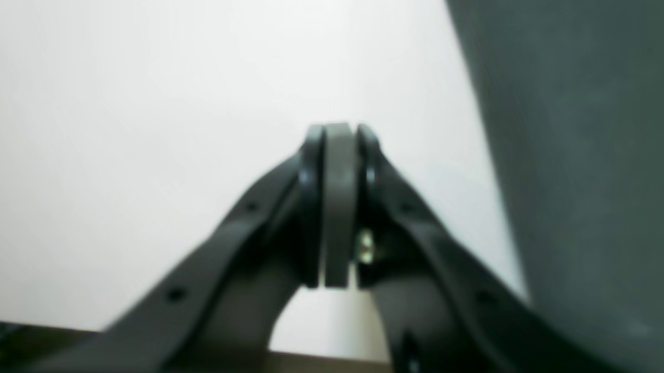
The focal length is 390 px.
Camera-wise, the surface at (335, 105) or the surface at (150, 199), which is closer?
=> the surface at (335, 105)
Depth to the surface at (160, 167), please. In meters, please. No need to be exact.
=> 0.16m
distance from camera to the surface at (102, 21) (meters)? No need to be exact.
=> 0.15m
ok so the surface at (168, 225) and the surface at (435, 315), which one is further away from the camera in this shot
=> the surface at (168, 225)
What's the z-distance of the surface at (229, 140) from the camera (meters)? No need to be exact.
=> 0.15m
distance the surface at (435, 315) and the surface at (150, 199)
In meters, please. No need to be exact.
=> 0.14m
